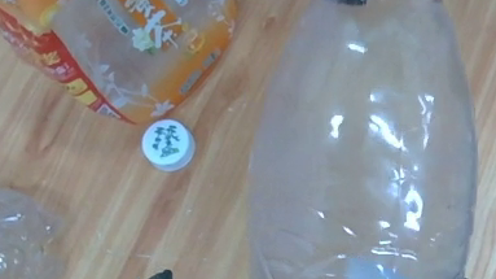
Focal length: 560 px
Prompt: Which is at a greater distance from the camera, the loose cap or the bottle?
Response: the loose cap

Prompt: Ignore everything else; how wide is the loose cap? Give it in cm.
Response: ~3.2 cm

Prompt: The loose cap at (170, 144) and the bottle at (363, 165): distance? Give it in cm.
Response: ~24.8 cm

